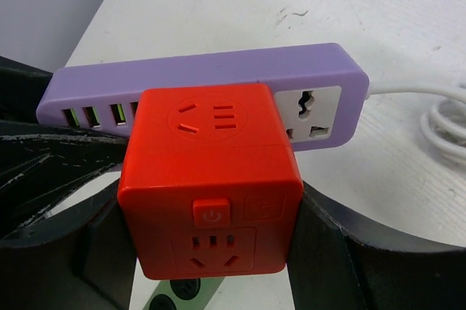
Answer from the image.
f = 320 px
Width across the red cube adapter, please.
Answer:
around 2.2 in
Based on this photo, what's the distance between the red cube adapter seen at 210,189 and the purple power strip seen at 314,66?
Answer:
around 3.2 in
